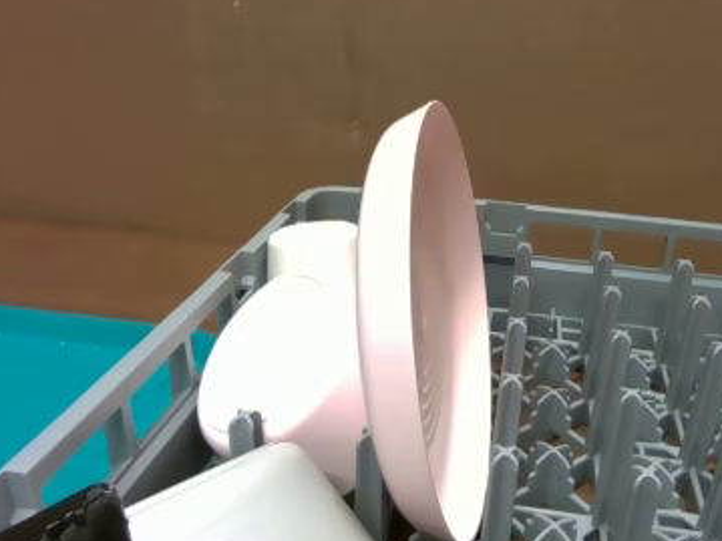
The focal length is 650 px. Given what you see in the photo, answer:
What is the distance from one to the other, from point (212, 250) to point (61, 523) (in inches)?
23.14

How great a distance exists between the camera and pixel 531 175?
0.590 meters

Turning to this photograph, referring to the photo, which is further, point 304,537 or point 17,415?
point 17,415

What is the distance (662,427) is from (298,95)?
0.421m

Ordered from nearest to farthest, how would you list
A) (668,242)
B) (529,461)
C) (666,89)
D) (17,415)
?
(529,461), (17,415), (668,242), (666,89)

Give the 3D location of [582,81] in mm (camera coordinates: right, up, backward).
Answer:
(191, 163, -546)

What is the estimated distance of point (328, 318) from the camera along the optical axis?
30.1 centimetres

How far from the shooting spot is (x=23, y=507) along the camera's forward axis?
230 mm

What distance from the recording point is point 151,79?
639 millimetres

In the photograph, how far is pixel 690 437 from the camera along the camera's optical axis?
1.104 ft

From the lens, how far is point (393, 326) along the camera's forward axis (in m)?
0.197

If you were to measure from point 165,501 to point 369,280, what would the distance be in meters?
0.086

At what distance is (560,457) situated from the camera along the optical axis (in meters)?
0.328

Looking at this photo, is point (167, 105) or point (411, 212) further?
point (167, 105)

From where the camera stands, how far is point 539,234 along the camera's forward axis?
0.508m

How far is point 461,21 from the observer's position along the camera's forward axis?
0.551 metres

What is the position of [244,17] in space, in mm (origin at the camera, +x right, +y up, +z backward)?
(-101, 224, -594)

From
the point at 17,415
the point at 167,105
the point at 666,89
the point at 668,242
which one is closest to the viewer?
the point at 17,415

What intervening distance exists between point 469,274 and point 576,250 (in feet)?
0.594

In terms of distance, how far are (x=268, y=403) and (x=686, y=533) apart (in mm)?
208

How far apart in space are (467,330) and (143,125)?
0.439 metres

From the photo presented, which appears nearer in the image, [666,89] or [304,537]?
[304,537]

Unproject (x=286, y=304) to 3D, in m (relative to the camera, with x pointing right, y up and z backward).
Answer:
(-0.035, -0.017, -0.321)
